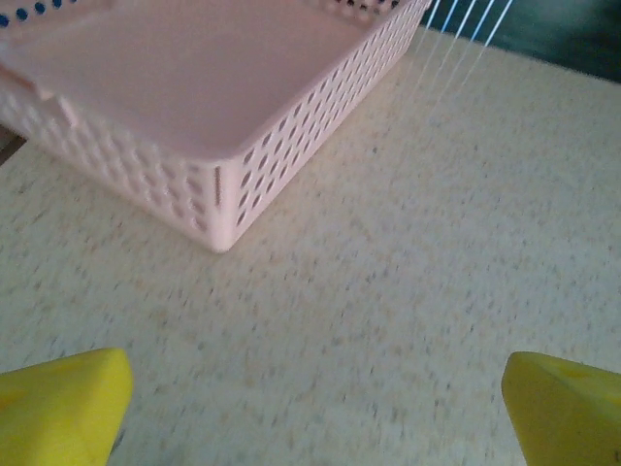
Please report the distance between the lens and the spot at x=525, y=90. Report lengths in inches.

That's 15.6in.

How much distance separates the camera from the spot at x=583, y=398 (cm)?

Roughly 6.8cm from the viewpoint.

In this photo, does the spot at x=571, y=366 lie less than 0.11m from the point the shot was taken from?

yes

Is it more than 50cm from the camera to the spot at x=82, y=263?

no

